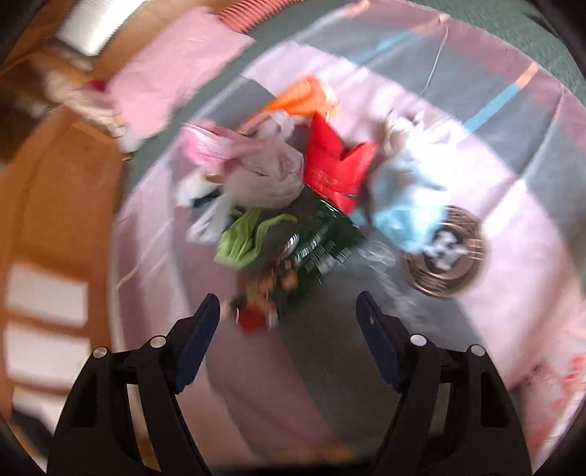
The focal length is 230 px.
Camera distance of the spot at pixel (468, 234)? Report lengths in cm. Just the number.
14.4

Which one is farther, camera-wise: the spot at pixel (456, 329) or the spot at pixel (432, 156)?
spot at pixel (432, 156)

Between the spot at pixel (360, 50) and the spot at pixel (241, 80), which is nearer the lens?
spot at pixel (360, 50)

